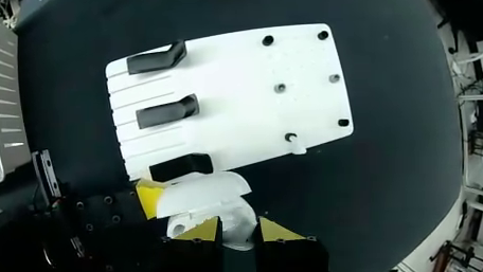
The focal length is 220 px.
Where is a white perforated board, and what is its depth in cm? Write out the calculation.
Position in the image: (246, 118)
Edge pixels: (216, 36), (242, 165)
Size in the image = √((242 − 216)² + (165 − 36)²) = 132 px
Actual size ≈ 15.7 cm
Distance from the camera = focal length × actual size ÷ size in the image = 220 × 15.7 ÷ 132 = 26.2 cm
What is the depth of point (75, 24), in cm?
22.2
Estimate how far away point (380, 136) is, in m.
0.303
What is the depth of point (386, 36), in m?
0.298
